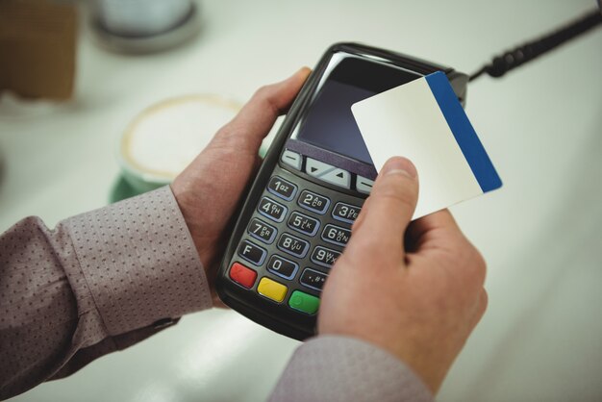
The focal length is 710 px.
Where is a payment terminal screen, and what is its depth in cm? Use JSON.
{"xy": [339, 100], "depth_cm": 48.4}
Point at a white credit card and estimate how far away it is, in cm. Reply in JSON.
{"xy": [428, 140], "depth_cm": 44.7}
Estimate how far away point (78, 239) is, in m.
0.452
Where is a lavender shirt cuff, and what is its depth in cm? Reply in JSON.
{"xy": [137, 262], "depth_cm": 45.7}
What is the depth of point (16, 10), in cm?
63.2
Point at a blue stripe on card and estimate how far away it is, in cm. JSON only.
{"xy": [464, 132], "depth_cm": 44.8}
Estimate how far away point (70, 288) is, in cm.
44.9
